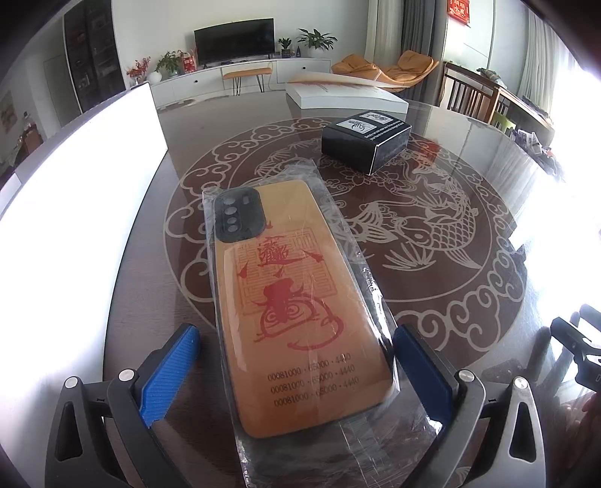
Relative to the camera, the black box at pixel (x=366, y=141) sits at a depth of 0.174 meters.
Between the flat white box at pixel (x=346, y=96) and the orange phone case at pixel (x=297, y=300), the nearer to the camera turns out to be the orange phone case.
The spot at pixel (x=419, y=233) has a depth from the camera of 0.156 meters.
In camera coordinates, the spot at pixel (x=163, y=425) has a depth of 0.083 meters.
